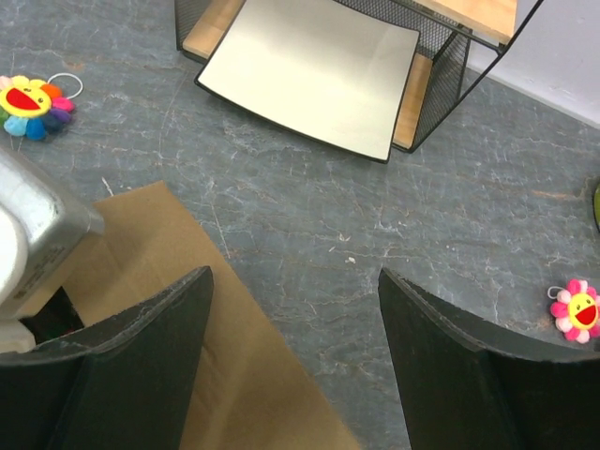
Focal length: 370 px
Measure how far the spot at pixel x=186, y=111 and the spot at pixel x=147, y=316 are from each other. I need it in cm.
34.2 cm
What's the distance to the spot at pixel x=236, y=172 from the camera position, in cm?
38.1 cm
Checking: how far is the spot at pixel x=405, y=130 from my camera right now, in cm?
43.4 cm
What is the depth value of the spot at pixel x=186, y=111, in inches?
15.5 in
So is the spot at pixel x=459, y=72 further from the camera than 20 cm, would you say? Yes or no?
Yes
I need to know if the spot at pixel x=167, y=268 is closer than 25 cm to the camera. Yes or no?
Yes
